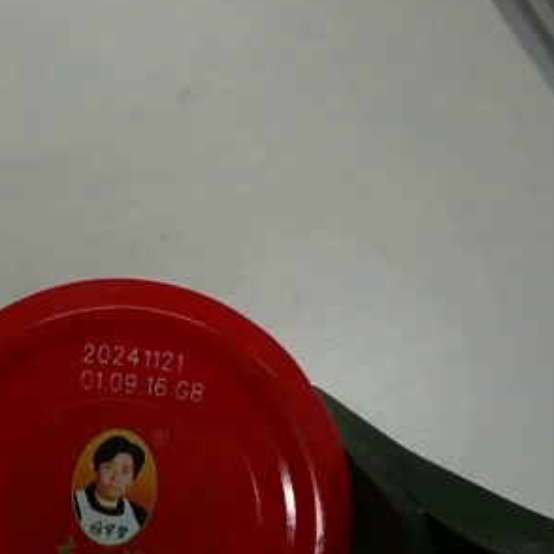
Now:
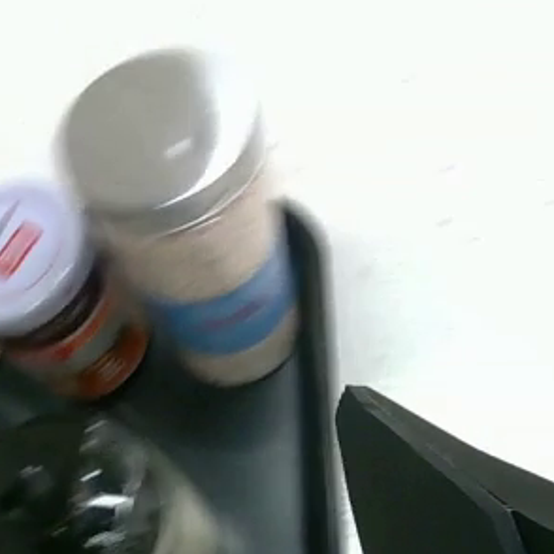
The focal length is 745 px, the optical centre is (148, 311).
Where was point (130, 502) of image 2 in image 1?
out of view
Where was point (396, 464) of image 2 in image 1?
on the gripper
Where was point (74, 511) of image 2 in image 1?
out of view
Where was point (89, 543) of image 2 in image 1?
out of view
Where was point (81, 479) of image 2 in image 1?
out of view
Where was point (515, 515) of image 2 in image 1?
on the gripper
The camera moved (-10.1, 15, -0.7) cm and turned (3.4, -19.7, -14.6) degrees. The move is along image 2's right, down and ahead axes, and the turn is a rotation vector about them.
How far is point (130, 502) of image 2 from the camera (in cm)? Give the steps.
Same point in image 1: out of view, so can't triangulate
Estimated depth ~ 21.3 cm
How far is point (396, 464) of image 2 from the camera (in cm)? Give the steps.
Same point in image 1: it moves with the camera, so can't triangulate
Estimated depth ~ 11.3 cm
